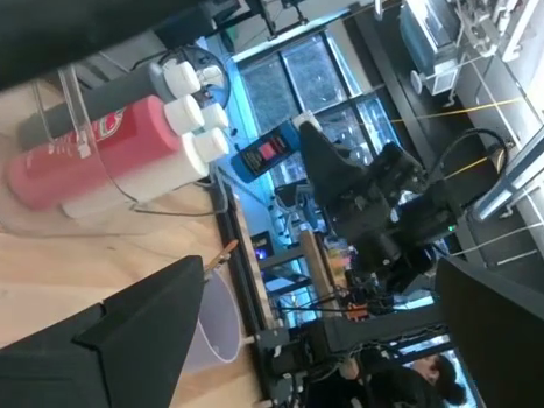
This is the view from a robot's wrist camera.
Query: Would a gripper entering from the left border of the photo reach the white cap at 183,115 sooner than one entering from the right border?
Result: yes
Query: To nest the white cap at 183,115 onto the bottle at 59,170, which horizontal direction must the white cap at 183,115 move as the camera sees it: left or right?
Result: left
